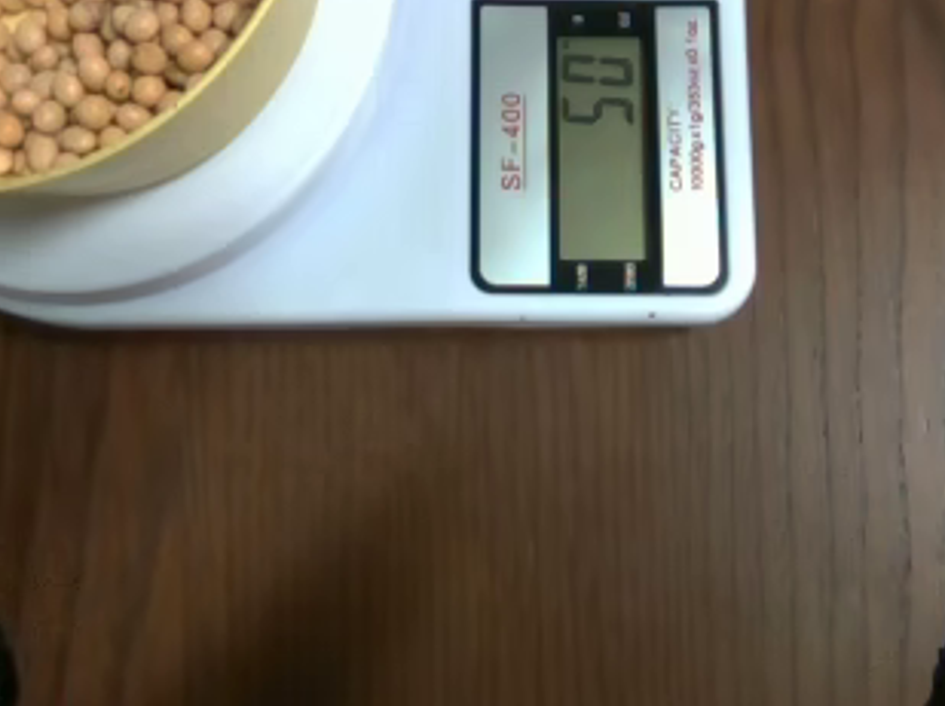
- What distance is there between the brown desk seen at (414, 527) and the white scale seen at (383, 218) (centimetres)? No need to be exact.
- ~7 centimeters
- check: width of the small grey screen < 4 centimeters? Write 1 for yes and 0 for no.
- 1
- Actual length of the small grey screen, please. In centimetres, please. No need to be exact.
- About 5 centimeters, I think.
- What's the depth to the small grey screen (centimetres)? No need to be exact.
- About 22 centimeters from the camera.
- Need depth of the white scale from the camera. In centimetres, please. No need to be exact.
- It's roughly 22 centimeters from the lens.
